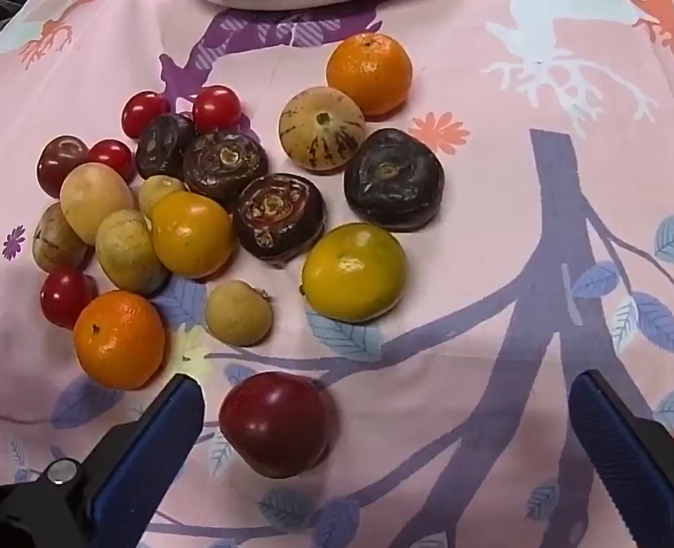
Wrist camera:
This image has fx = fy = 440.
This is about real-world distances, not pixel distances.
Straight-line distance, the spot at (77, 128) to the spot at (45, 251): 0.128 metres.
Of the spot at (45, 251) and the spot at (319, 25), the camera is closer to the spot at (45, 251).
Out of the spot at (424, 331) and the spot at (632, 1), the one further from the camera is the spot at (632, 1).
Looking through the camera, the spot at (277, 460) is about 0.145 metres away.
